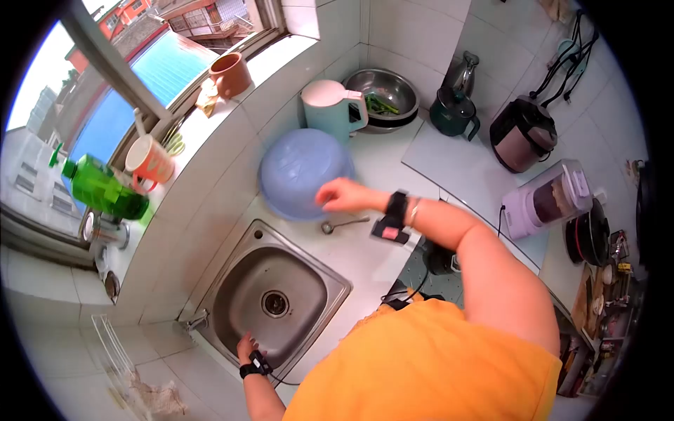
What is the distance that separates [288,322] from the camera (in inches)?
29.56

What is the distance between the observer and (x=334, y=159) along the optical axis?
0.553 m

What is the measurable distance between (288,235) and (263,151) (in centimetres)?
28.0

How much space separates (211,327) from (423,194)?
892 mm

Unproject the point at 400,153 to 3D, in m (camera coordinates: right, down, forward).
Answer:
(0.274, -0.229, 0.729)

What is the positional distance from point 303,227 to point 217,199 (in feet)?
0.932

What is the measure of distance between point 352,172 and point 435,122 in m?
0.440

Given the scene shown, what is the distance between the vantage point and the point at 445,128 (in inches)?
27.89

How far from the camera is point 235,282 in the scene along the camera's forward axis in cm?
79.3

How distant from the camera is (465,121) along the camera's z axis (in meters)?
0.688

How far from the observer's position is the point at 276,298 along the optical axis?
79.1 cm

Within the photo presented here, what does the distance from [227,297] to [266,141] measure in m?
0.628

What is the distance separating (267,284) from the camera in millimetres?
802

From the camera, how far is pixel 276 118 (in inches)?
23.51

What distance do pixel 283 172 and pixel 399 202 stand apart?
29.8 centimetres

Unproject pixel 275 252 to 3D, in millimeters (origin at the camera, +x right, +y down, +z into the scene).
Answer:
(-196, 143, 831)

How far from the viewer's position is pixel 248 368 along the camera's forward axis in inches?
16.72

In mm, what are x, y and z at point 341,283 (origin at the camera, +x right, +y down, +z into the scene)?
(50, 205, 633)
